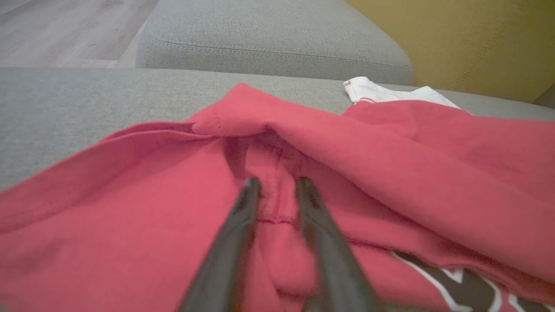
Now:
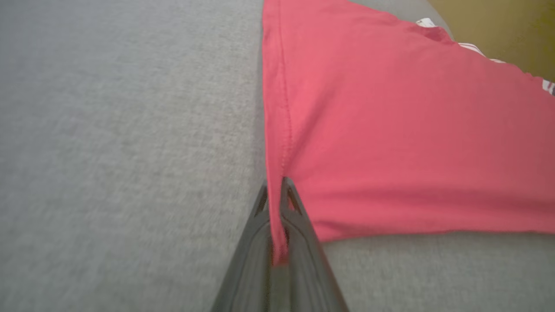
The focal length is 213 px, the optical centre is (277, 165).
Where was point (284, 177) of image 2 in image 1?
moved
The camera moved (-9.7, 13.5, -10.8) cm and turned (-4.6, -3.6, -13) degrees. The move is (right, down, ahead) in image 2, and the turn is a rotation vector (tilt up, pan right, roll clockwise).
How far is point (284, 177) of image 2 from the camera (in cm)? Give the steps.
Match in image 1: it moved, so can't triangulate
Depth ≈ 10.3 cm
